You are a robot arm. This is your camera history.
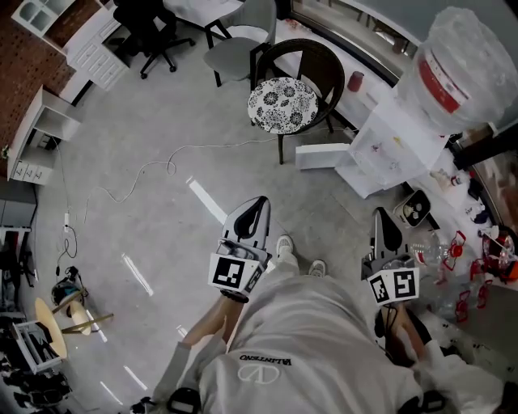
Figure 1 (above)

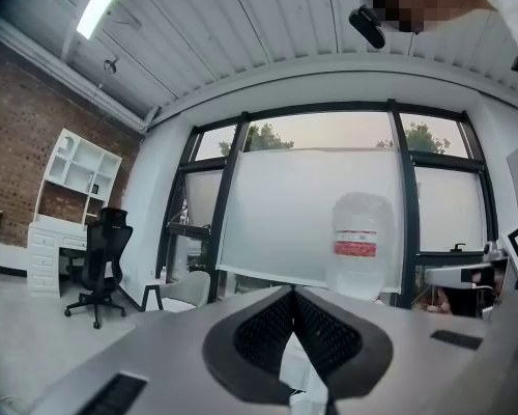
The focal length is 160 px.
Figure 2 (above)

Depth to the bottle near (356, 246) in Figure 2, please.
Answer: 1.7ft.
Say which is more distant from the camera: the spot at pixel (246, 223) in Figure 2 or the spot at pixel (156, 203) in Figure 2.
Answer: The spot at pixel (156, 203) in Figure 2.
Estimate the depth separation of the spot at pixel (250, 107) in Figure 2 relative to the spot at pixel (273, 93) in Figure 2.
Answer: 0.8ft.
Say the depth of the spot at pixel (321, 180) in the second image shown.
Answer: 4.2ft.
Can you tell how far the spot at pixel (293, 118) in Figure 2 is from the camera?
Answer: 5.3ft.
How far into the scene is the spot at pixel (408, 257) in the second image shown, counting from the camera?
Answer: 2.5ft.
